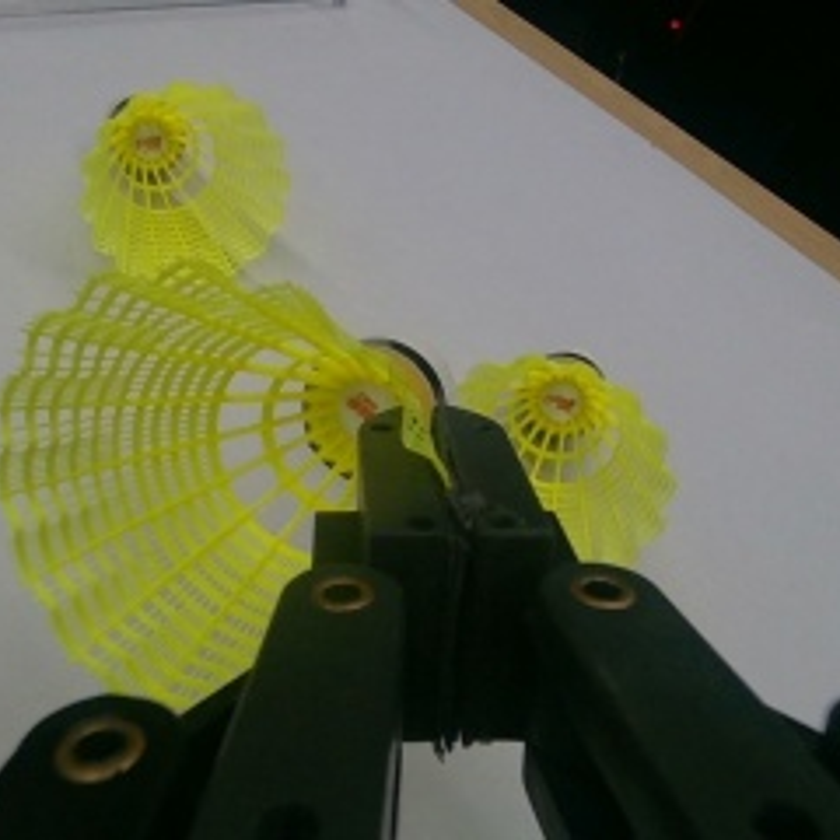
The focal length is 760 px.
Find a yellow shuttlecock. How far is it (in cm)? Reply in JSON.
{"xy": [183, 166], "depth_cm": 24.8}
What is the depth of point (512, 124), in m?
0.39
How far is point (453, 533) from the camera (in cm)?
7.9
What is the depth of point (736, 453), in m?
0.27
